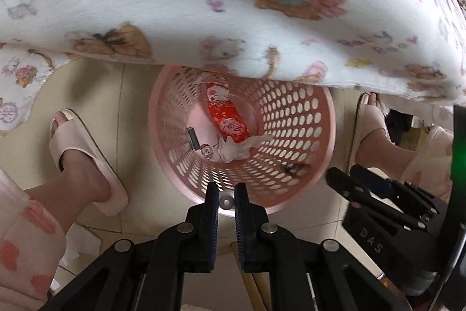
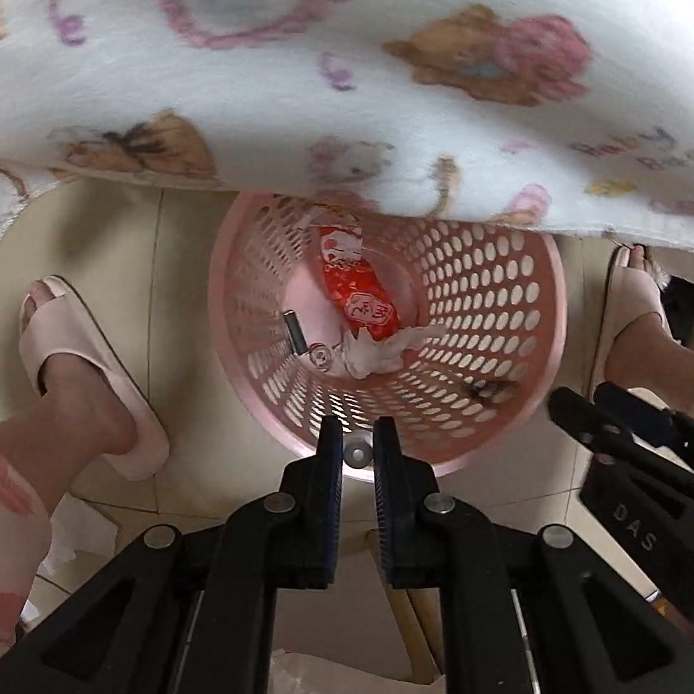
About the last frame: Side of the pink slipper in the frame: left.
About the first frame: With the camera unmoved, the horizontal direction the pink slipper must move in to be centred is right.
